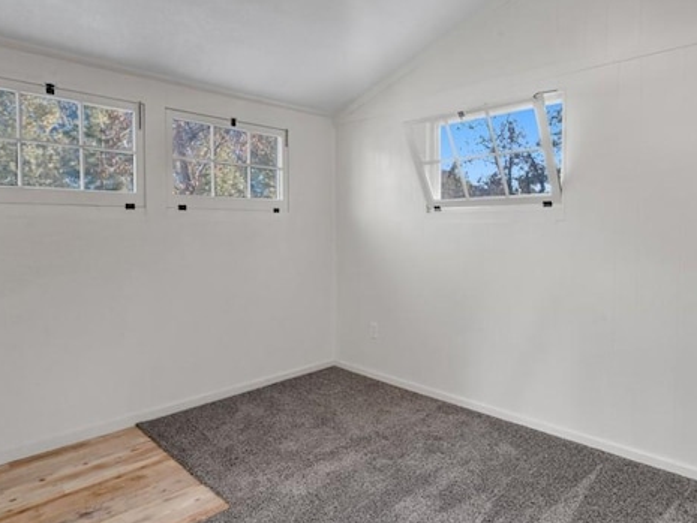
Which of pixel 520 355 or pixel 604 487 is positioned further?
pixel 520 355

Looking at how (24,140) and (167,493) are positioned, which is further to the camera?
(24,140)

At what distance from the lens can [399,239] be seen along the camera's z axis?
3.42 meters

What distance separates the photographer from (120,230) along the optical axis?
9.17 ft

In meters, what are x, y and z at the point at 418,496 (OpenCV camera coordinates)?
(0.30, 1.00, 2.02)

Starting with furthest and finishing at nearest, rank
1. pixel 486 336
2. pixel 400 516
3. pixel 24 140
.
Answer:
pixel 486 336 → pixel 24 140 → pixel 400 516

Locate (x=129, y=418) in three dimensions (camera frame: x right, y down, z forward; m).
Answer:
(-1.26, 0.91, 2.83)

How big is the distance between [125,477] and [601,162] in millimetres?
2735

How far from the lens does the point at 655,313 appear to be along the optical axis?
7.36 ft

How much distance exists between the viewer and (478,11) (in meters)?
2.87

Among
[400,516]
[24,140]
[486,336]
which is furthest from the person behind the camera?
[486,336]

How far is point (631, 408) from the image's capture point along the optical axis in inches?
91.6

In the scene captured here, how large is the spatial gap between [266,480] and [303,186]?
217cm

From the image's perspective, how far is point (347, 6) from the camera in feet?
8.66

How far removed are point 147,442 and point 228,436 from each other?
43 centimetres

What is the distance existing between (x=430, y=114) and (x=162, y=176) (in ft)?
5.56

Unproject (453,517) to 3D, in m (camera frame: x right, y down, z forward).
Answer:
(0.41, 1.01, 1.86)

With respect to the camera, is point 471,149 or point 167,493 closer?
point 167,493

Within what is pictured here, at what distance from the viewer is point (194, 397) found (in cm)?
311

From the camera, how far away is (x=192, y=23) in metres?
2.52

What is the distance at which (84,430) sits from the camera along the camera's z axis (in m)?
2.67

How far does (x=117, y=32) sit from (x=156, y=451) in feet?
6.89

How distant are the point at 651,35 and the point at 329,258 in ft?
8.18
